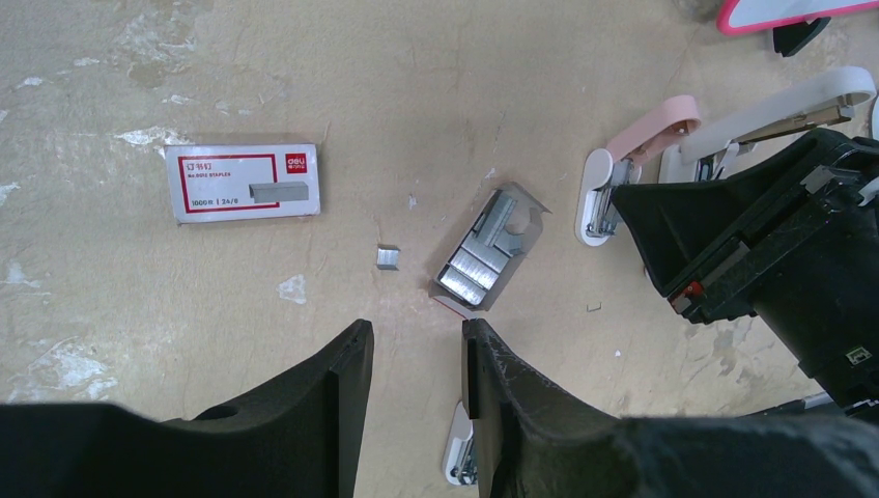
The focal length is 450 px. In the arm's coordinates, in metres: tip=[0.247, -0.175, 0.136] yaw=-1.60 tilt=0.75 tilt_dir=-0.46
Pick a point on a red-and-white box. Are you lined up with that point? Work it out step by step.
Red-and-white box: at (243, 183)
Going straight down, the gripper lands at: (355, 262)
Gap right in the picture ≈ -0.057 m
Gap up in the picture ≈ 0.046 m
Picture right, in the arm's axes = (cos(yaw), sin(yaw)) = (cos(-1.60), sin(-1.60)) = (-0.029, -1.000)
Picture up, in the arm's axes = (-sin(yaw), cos(yaw)) = (1.000, -0.029)
Move = gap right × picture right + gap up × picture up = -0.057 × (-0.029, -1.000) + 0.046 × (1.000, -0.029) = (0.048, 0.056) m
New position = tip + move = (0.247, -0.175) + (0.048, 0.056) = (0.295, -0.119) m
Length of the move = √(0.048² + 0.056²) = 0.074 m
Lined up (within 0.02 m)? 0.074 ≥ 0.02, so no
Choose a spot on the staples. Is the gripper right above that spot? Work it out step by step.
Staples: at (479, 268)
Going straight down, the gripper lands at: (355, 262)
Gap right in the picture ≈ 0.077 m
Gap up in the picture ≈ -0.007 m
Picture right, in the arm's axes = (cos(yaw), sin(yaw)) = (cos(-1.60), sin(-1.60)) = (-0.029, -1.000)
Picture up, in the arm's axes = (-sin(yaw), cos(yaw)) = (1.000, -0.029)
Move = gap right × picture right + gap up × picture up = 0.077 × (-0.029, -1.000) + (-0.007) × (1.000, -0.029) = (-0.009, -0.077) m
New position = tip + move = (0.247, -0.175) + (-0.009, -0.077) = (0.238, -0.252) m
Length of the move = √((-0.009)² + (-0.077)²) = 0.078 m
Lined up (within 0.02 m)? 0.078 ≥ 0.02, so no
